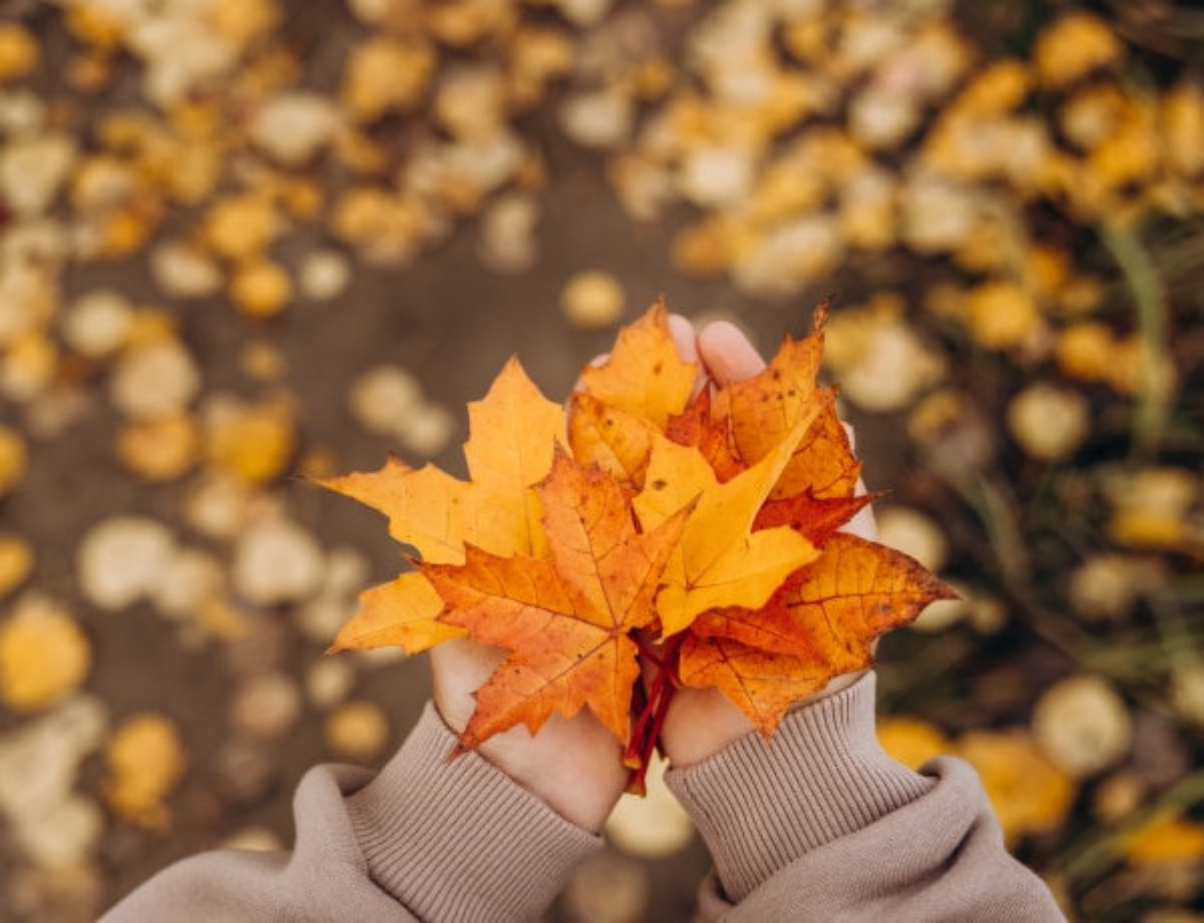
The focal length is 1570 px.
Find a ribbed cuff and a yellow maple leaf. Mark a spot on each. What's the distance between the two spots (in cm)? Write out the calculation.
Ribbed cuff: pixel (793, 787), depth ≈ 64.8 cm
Yellow maple leaf: pixel (719, 530), depth ≈ 59.2 cm
Offset in the image plane ≈ 11.4 cm
Depth offset = 64.8 - 59.2 = 5.6 cm
Straight-line distance = √(offset in the image plane² + depth offset²) = √(11.4² + 5.6²) = 12.7 cm
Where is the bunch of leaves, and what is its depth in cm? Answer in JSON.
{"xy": [641, 544], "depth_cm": 58.7}
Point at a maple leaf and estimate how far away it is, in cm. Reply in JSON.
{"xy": [562, 606], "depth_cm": 60.0}
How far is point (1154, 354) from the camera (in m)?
0.89
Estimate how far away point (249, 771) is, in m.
0.85
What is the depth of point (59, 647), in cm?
86.6
